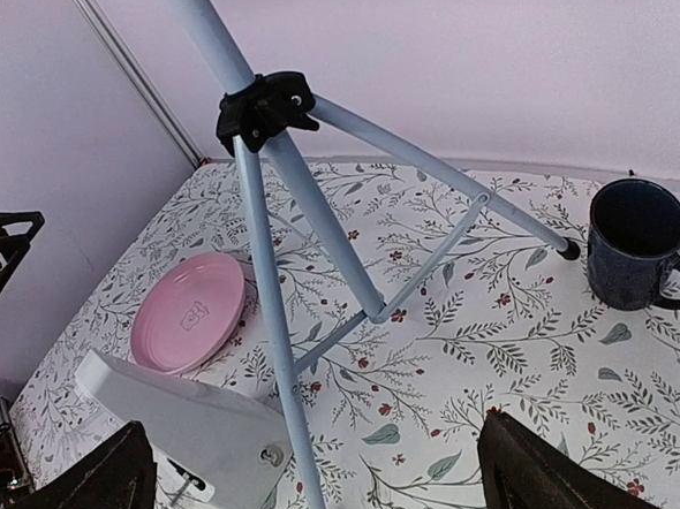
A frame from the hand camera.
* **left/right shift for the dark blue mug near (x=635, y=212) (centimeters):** right: 28.6
